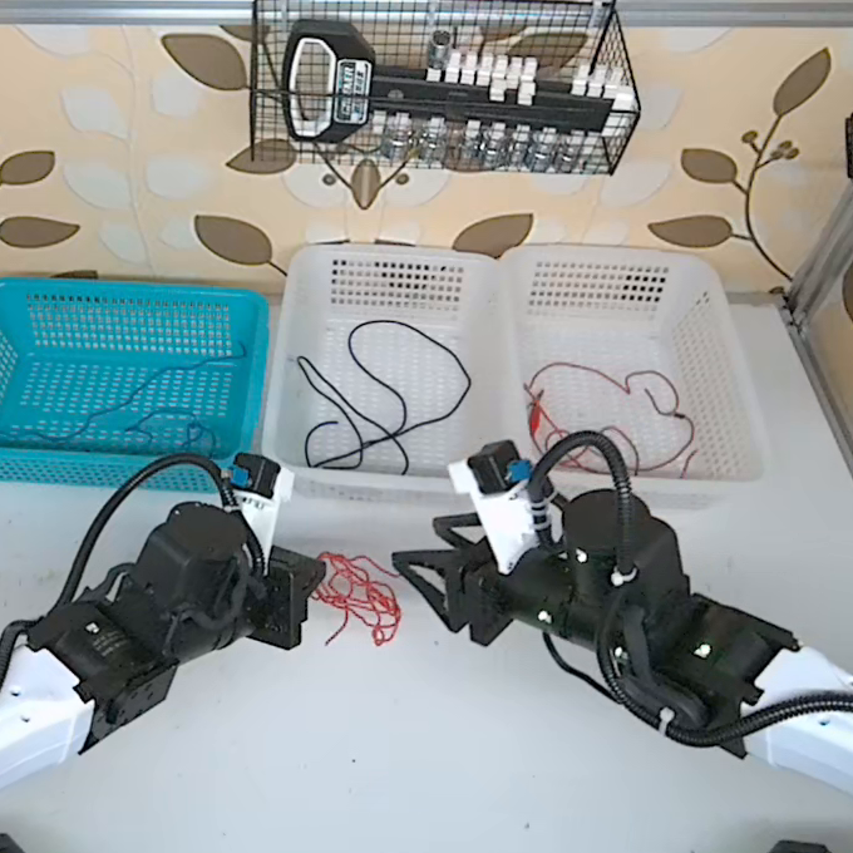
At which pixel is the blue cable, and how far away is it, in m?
(147, 414), 1.098 m
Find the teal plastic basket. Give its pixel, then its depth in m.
(95, 384), 1.137 m
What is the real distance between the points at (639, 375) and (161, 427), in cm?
55.8
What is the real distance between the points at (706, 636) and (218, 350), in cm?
69.4
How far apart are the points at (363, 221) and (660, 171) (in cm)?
35.8
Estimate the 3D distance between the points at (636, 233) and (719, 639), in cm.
70.4
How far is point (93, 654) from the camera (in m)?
0.589
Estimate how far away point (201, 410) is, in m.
1.112
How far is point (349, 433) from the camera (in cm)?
108.5
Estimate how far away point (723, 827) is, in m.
0.814
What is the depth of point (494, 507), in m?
0.672
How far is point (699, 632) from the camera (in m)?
0.601
